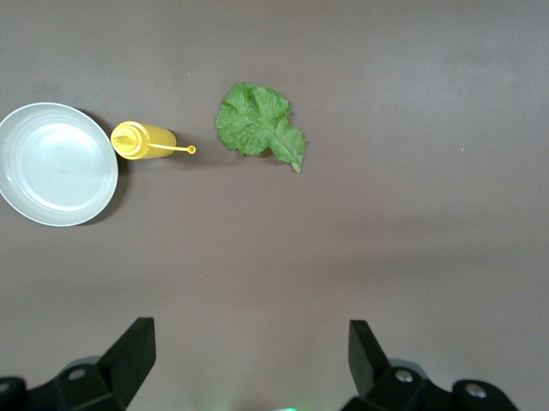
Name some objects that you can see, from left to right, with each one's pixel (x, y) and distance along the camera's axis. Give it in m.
white plate: [58, 168], 0.545 m
yellow squeeze bottle: [133, 140], 0.403 m
green lettuce leaf: [251, 119], 0.538 m

